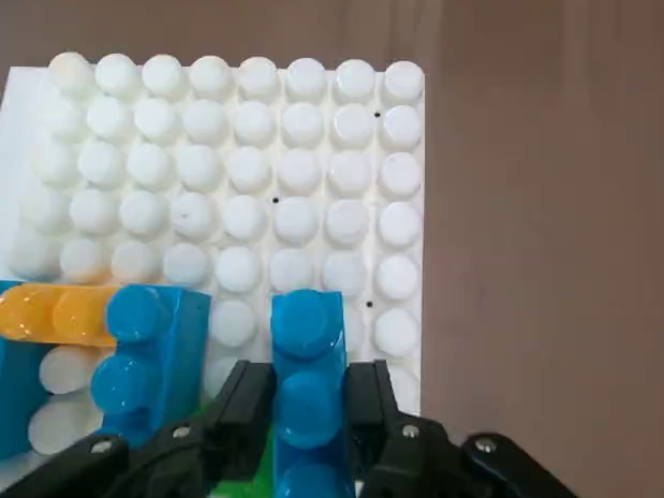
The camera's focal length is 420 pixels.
- In this picture, how far from the camera is point (157, 141)?
- roughly 10.5 in
- In this picture, how far from the camera is the blue block located at (307, 365)?
- roughly 5.4 in
- In this picture, how far from the camera is point (240, 37)?
- roughly 12.4 in
- In this picture, how far from the camera is point (270, 242)?
- roughly 10.0 in
- In this picture, how far from the camera is point (311, 200)?
- roughly 10.1 in
- In this picture, how far from the camera is point (594, 449)?
- roughly 9.8 in
- Distance of point (220, 40) from the lens?
- roughly 12.4 in
